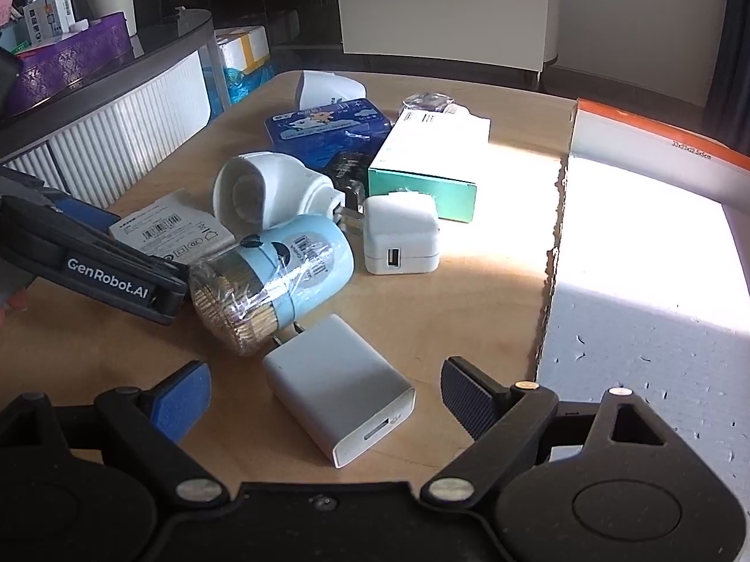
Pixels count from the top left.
- Camera distance of the white charger near column 401, row 220?
- 22.1 cm
- Planning a pinch grasp on the white charger near column 401, row 220: how wide is it?
- 3.9 cm
- Camera-to-blue floss-pick box near column 314, row 134 range?
- 29.9 cm
- The blue floss-pick box near column 314, row 134 and the white charger near column 401, row 220: distance?
- 11.4 cm
